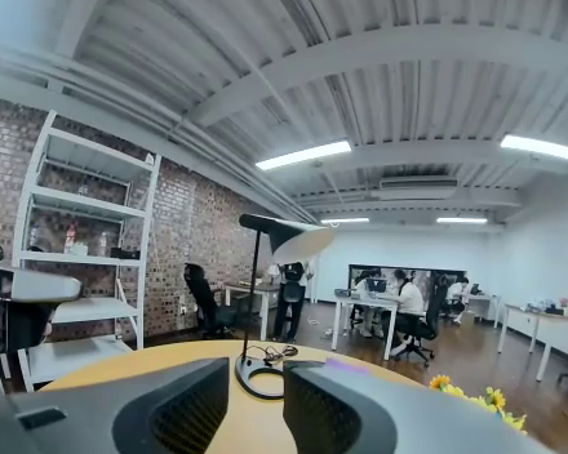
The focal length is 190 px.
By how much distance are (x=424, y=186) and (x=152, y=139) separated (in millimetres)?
4324

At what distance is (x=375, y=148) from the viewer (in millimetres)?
2880

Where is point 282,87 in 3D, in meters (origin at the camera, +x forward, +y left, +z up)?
(1.725, -0.016, 1.321)

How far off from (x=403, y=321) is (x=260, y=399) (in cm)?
248.9

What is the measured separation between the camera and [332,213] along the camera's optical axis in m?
5.65

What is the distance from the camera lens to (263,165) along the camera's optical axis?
2596 millimetres

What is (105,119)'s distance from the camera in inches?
64.10

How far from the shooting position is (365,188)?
14.253ft

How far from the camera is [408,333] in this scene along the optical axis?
206.8 centimetres

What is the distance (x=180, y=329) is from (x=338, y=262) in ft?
15.20

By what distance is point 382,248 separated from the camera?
5300mm

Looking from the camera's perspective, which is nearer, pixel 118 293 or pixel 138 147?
pixel 118 293

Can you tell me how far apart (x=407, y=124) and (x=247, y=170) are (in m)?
2.42

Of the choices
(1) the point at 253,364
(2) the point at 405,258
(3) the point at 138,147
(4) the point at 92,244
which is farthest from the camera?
(2) the point at 405,258

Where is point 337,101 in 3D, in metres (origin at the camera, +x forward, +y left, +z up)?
(2.199, -0.648, 1.487)

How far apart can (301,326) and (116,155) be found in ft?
12.11

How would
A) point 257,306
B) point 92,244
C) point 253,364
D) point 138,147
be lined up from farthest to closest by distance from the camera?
point 257,306 → point 138,147 → point 92,244 → point 253,364

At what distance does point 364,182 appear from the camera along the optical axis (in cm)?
417.6

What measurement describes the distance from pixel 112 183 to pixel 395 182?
170.21 inches

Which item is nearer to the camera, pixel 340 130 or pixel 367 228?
pixel 340 130

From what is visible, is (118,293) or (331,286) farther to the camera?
(331,286)

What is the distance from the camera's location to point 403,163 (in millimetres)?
2739

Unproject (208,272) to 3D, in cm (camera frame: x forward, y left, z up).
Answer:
(279.7, 115.7, -68.4)
